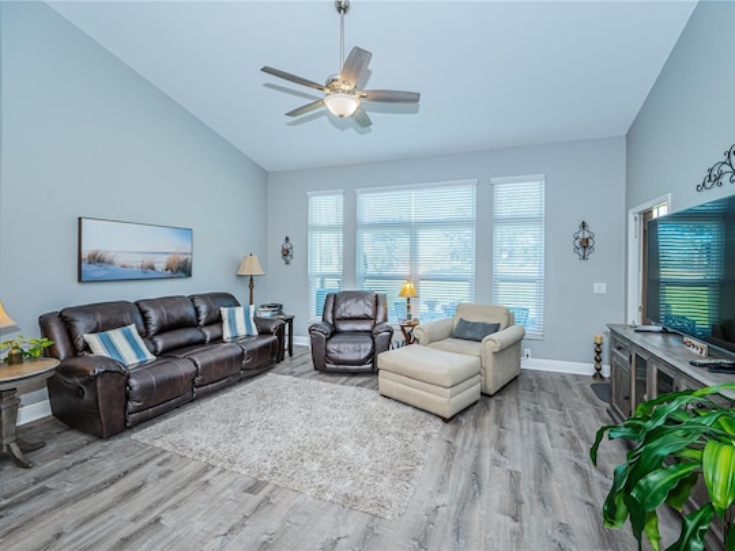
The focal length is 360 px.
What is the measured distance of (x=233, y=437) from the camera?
2.92 m

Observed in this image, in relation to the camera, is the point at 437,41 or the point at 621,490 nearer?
the point at 621,490

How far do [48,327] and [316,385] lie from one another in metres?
2.51

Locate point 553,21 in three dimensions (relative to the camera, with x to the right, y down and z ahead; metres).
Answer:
(1.51, -2.06, 2.82)

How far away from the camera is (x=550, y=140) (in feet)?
14.7

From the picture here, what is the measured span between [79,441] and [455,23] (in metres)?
4.55

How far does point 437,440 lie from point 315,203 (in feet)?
14.2

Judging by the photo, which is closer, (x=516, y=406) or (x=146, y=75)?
(x=516, y=406)

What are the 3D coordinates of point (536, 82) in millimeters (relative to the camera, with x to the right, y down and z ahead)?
(1713, -1946, 3516)

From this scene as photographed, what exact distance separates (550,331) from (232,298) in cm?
439

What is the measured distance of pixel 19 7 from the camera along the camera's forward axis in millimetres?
3121

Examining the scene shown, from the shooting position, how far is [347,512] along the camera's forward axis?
203cm

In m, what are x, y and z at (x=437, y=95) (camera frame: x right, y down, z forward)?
(0.78, -1.97, 3.87)

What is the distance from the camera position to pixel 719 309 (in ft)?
6.50

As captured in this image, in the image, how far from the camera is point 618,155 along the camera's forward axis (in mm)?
4264

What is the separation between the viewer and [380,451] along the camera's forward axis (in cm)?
266

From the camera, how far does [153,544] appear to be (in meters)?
1.83

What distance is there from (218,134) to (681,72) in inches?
212

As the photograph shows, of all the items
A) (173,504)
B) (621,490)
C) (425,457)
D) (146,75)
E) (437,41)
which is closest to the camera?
(621,490)

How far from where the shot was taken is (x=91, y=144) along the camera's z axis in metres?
3.75

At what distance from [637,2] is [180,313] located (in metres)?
5.24

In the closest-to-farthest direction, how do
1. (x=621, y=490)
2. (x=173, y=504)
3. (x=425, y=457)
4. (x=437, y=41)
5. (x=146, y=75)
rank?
(x=621, y=490) → (x=173, y=504) → (x=425, y=457) → (x=437, y=41) → (x=146, y=75)

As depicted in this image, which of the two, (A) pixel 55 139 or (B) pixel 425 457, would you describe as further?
(A) pixel 55 139
